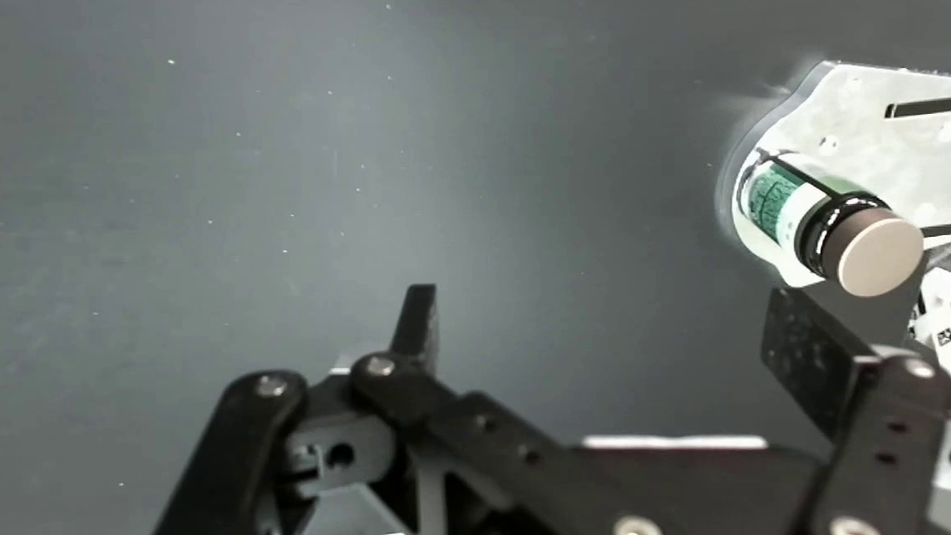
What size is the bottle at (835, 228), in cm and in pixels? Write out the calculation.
Real size ≈ 13.2 cm
Edges: (746, 169), (909, 277)
Apparent size = √((909 - 746)² + (277 - 169)²) = 196 px
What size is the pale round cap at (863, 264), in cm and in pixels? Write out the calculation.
Real size ≈ 5.3 cm
Edges: (846, 291), (896, 216)
Apparent size = √((896 - 846)² + (291 - 216)²) = 90 px
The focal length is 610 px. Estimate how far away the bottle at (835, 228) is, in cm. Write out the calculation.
Depth = focal length · real size / apparent size = 610 · 13.2 / 196 = 41.1 cm
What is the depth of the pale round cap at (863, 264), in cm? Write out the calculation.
Depth = focal length · real size / apparent size = 610 · 5.3 / 90 = 35.9 cm
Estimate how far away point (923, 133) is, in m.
0.474
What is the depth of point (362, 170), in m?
0.445
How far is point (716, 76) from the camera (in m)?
0.454
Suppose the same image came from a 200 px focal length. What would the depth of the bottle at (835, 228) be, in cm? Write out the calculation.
Depth = focal length · real size / apparent size = 200 · 13.2 / 196 = 13.5 cm
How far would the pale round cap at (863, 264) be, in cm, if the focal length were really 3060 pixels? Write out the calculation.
Depth = focal length · real size / apparent size = 3060 · 5.3 / 90 = 180.2 cm
